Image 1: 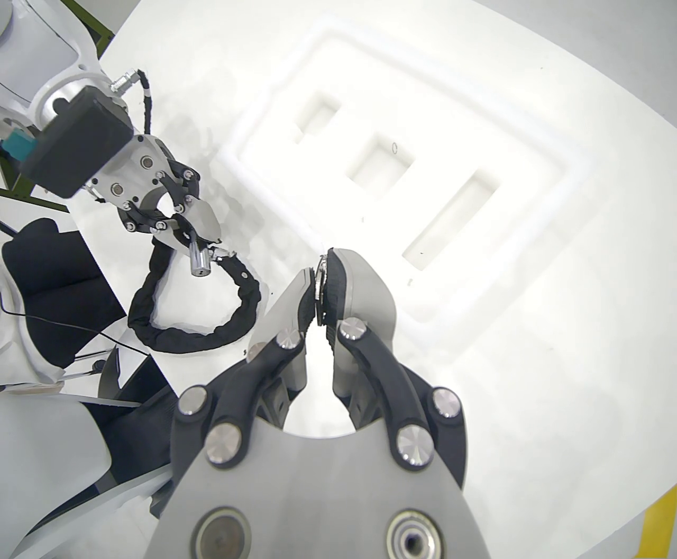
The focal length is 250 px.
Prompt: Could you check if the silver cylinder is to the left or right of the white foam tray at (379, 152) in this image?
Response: Left

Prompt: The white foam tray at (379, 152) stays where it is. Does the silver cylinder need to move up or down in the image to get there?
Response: Up

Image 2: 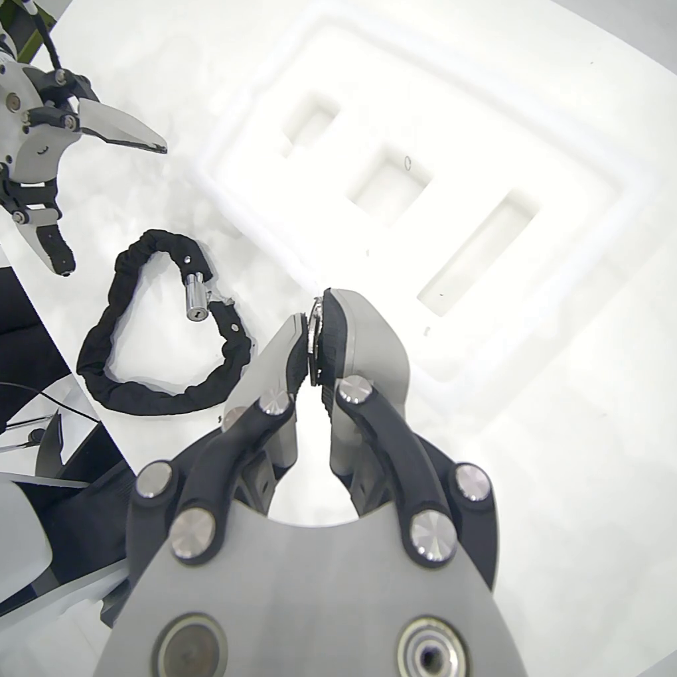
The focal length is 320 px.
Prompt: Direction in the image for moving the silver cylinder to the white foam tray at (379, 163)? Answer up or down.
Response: Up

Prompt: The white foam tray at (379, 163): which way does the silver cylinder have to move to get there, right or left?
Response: Right

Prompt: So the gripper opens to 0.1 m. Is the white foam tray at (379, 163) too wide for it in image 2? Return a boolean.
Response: True

